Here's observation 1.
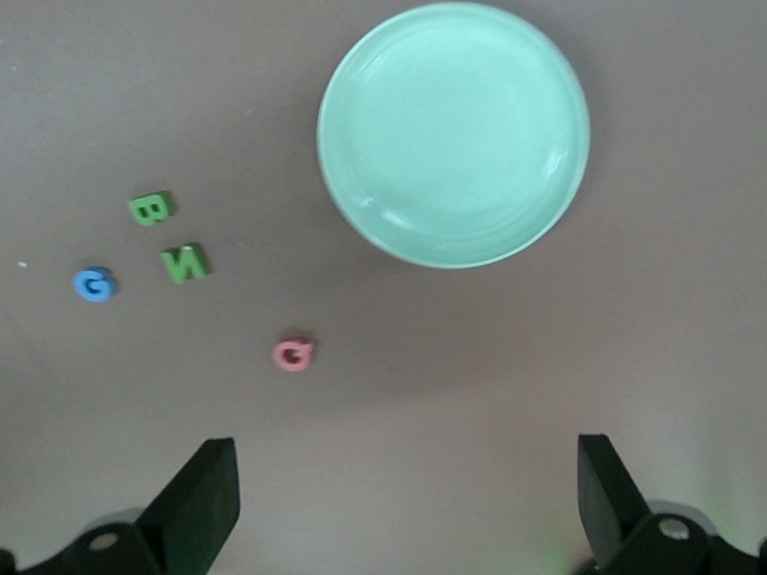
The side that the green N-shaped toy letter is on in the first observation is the left.
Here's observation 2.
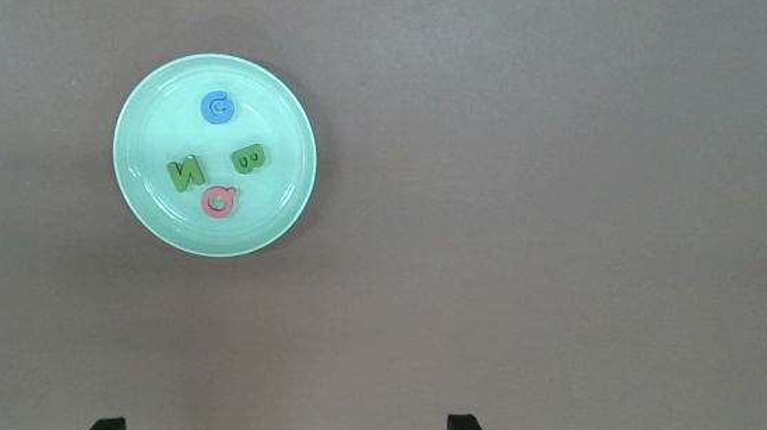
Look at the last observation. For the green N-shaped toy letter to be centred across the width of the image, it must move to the right.
